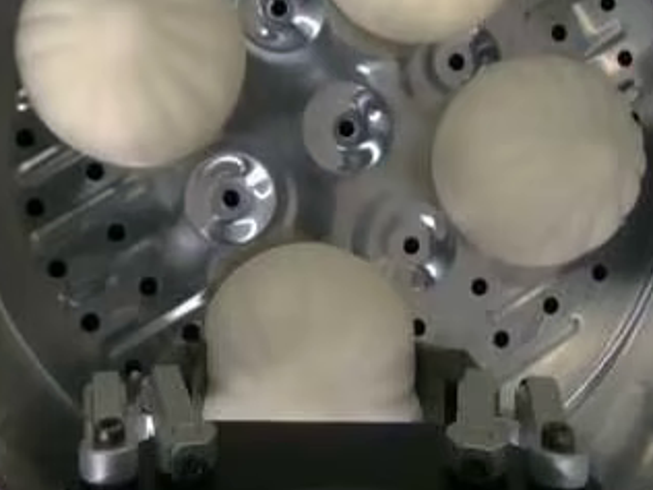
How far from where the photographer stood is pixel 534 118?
234 mm

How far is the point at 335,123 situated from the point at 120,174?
3.24 inches

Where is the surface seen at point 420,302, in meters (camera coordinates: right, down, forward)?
(0.036, 0.022, 0.269)

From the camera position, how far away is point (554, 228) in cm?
23.9

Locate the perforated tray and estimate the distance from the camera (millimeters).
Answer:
[232,195], 253 millimeters

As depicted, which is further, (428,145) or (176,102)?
(428,145)

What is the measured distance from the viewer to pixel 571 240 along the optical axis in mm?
243

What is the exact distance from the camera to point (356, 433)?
0.529 ft

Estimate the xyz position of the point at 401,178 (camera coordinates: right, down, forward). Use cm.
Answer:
(2.8, -2.6, 26.3)

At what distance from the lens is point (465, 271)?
0.891ft

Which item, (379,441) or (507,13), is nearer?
(379,441)

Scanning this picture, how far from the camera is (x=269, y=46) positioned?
0.247 metres

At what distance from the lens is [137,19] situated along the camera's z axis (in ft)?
0.640

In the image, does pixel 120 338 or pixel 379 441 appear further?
pixel 120 338

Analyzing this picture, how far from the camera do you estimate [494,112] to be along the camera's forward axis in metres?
0.239

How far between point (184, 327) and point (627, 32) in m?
0.211

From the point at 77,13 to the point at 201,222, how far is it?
0.283 feet

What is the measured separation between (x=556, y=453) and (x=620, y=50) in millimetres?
188
